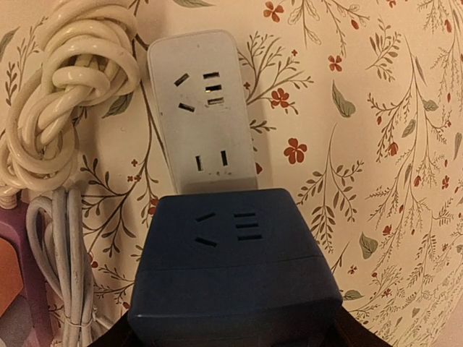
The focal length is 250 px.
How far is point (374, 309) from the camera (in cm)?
23.0
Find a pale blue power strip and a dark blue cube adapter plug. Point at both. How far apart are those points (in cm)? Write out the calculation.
Pale blue power strip: at (205, 115), depth ≈ 11.6 cm
Dark blue cube adapter plug: at (231, 263), depth ≈ 6.7 cm
Offset in the image plane ≈ 5.5 cm
Depth offset = 11.6 − 6.7 = 4.9 cm
Total distance = √(offset in the image plane² + depth offset²) = √(5.5² + 4.9²) = 7.4 cm
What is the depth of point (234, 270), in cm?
6.5
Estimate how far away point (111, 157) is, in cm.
13.8
